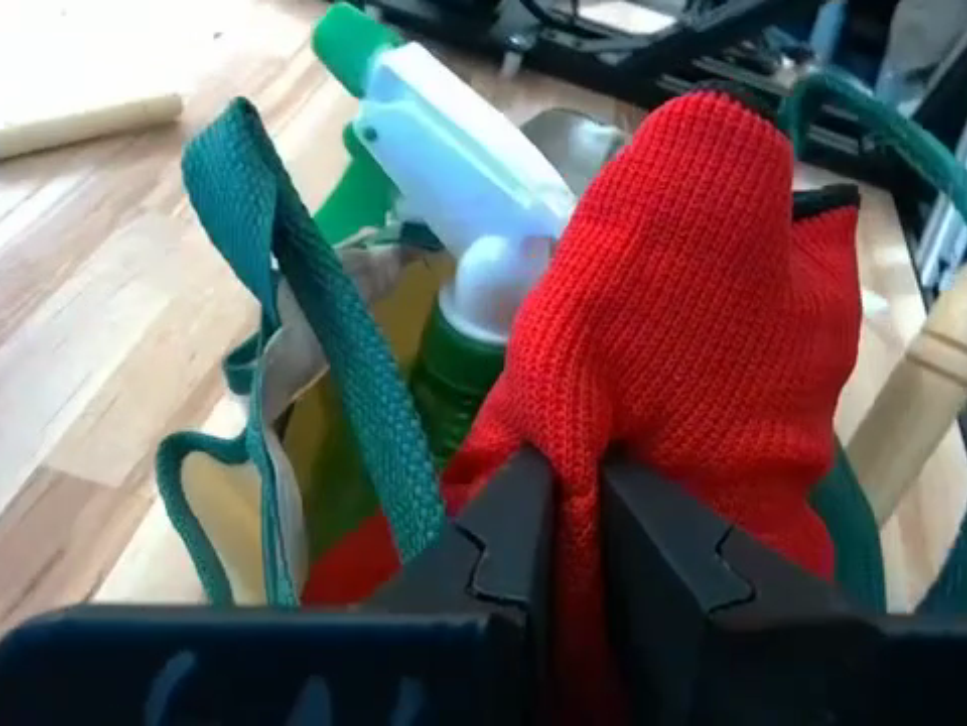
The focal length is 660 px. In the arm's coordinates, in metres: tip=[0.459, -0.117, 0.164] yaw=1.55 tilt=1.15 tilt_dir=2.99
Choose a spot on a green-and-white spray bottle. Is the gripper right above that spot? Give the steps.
Green-and-white spray bottle: pixel (444, 172)
Spot straight below the gripper: (569, 483)
Gap right in the picture: about -0.029 m
Gap up in the picture: about 0.075 m
Picture right, in the arm's axes = (cos(yaw), sin(yaw)) = (cos(1.55), sin(1.55)) = (0.021, 1.000)
Picture up, in the arm's axes = (-sin(yaw), cos(yaw)) = (-1.000, 0.021)
Move = gap right * picture right + gap up * picture up = -0.029 * (0.021, 1.000) + 0.075 * (-1.000, 0.021) = (-0.076, -0.027) m
New position = tip + move = (0.459, -0.117) + (-0.076, -0.027) = (0.383, -0.144) m
Distance to move = sqrt((-0.076)^2 + (-0.027)^2) = 0.081 m
Lined up (within 0.02 m)? 0.081 >= 0.02, so no
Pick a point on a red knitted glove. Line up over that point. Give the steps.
Red knitted glove: pixel (696, 303)
Spot straight below the gripper: (569, 483)
Gap right in the picture: about 0.010 m
Gap up in the picture: about 0.013 m
Picture right, in the arm's axes = (cos(yaw), sin(yaw)) = (cos(1.55), sin(1.55)) = (0.021, 1.000)
Picture up, in the arm's axes = (-sin(yaw), cos(yaw)) = (-1.000, 0.021)
Move = gap right * picture right + gap up * picture up = 0.010 * (0.021, 1.000) + 0.013 * (-1.000, 0.021) = (-0.013, 0.010) m
New position = tip + move = (0.459, -0.117) + (-0.013, 0.010) = (0.446, -0.107) m
Distance to move = sqrt((-0.013)^2 + 0.010^2) = 0.016 m
Lined up before the move (within 0.02 m)? 0.016 < 0.02, so yes
